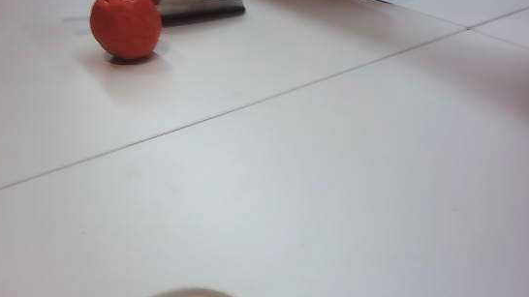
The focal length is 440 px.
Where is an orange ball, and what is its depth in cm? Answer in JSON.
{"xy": [125, 17], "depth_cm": 45.0}
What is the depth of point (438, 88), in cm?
40.2
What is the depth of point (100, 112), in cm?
40.3
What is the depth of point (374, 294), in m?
0.23
